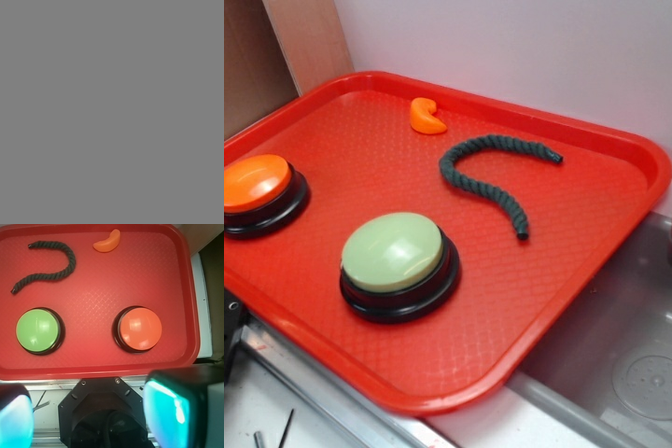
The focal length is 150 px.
The orange crescent near column 107, row 243 is at a depth of 11.4 inches.
For the green button near column 38, row 331 versus the spot at column 141, row 365, closer to the camera is the green button near column 38, row 331.
The orange button near column 139, row 328 is at a depth of 10.4 inches.
Seen from the camera, the spot at column 66, row 318 lies at a depth of 10.8 inches.
The spot at column 216, row 350 lies at roughly 12.8 inches from the camera.
The camera is separated from the spot at column 108, row 337 by 11.2 inches.
Looking through the camera, the spot at column 178, row 274 is about 12.6 inches away.
